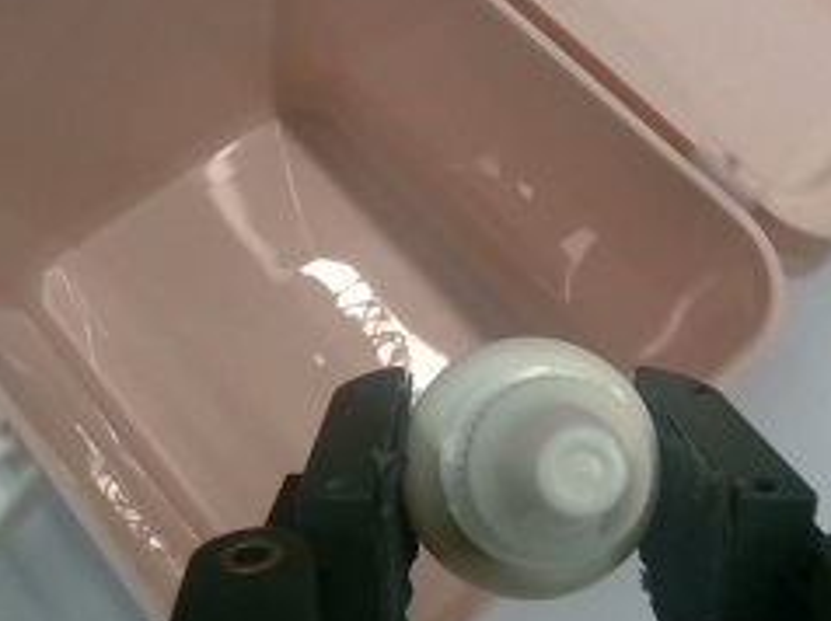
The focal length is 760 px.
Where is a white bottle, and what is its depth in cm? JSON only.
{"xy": [532, 441], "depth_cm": 8.1}
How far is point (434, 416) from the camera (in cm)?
8.8
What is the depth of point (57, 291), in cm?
29.9
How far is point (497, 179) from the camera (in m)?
0.266
